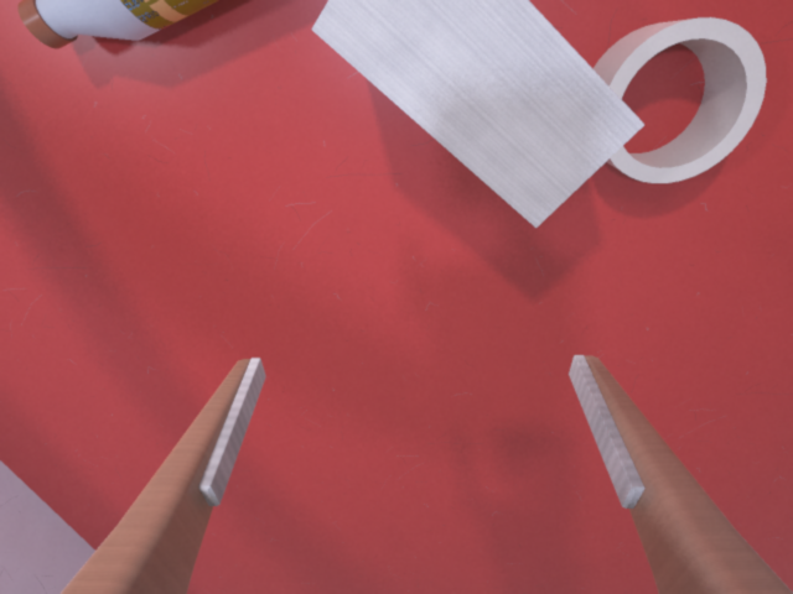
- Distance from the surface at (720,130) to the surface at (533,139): 16.9 cm
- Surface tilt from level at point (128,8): 41 deg
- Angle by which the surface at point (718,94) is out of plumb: 0 deg
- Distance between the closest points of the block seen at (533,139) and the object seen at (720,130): 0.7 cm
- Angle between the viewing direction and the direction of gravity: 30 deg
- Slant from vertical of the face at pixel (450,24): 90 deg
